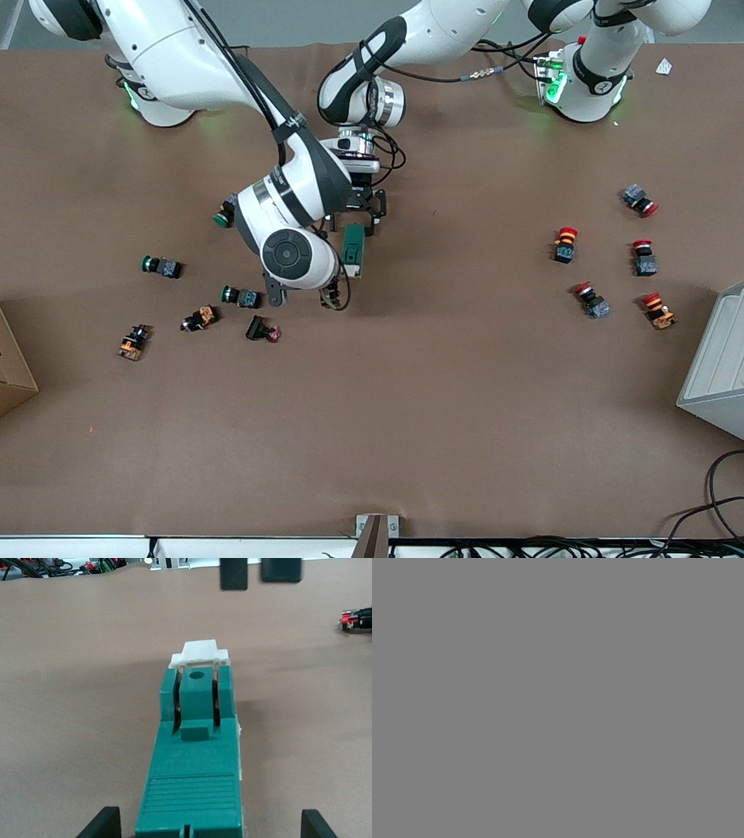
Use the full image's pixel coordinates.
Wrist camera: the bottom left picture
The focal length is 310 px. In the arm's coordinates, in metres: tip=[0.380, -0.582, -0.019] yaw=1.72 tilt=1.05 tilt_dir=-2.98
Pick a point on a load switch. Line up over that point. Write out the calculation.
Load switch: pixel (197, 769)
Spot straight below the gripper: (211, 825)
Offset right in the picture ≈ -0.004 m
Offset up in the picture ≈ 0.003 m
Picture right, in the arm's axes = (cos(yaw), sin(yaw)) = (cos(1.72), sin(1.72)) = (-0.149, 0.989)
Picture up, in the arm's axes = (-sin(yaw), cos(yaw)) = (-0.989, -0.149)
Move = offset right · picture right + offset up · picture up = -0.004 · (-0.149, 0.989) + 0.003 · (-0.989, -0.149) = (-0.002, -0.004) m
New position = tip + move = (0.380, -0.582) + (-0.002, -0.004) = (0.378, -0.586) m
Length of the move = √((-0.002)² + (-0.004)²) = 0.004 m
Lined up to begin with (within 0.02 m)? 0.004 < 0.02, so yes
